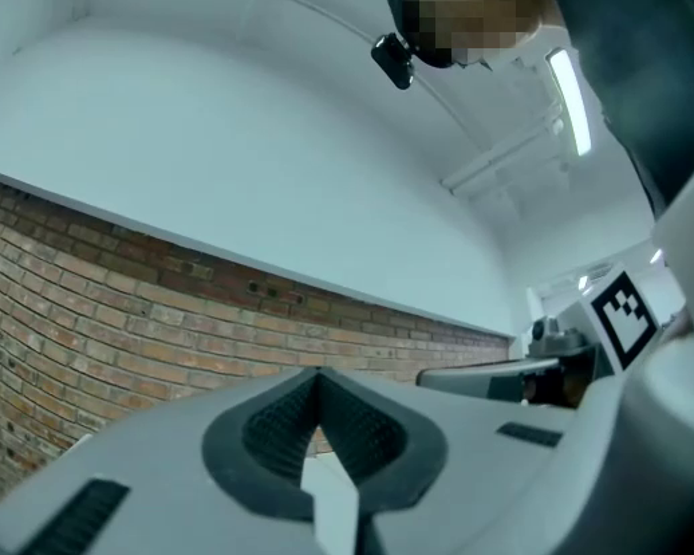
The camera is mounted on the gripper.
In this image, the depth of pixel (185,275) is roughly 0.56 m.
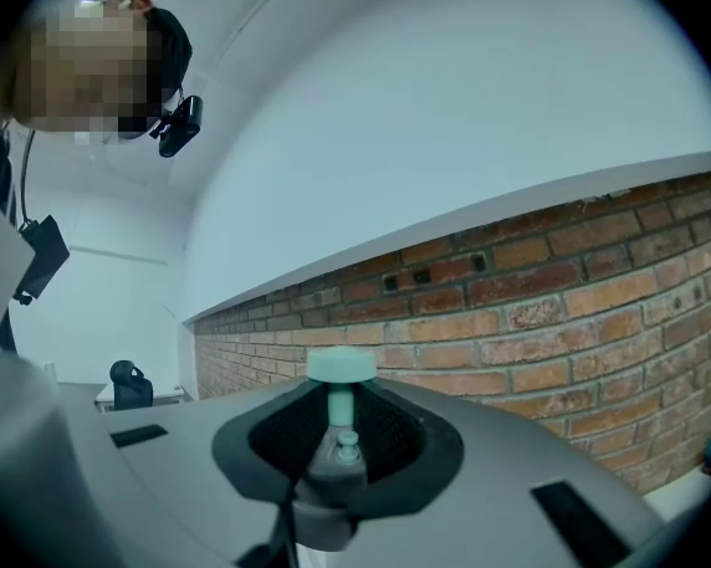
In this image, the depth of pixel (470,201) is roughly 0.23 m.
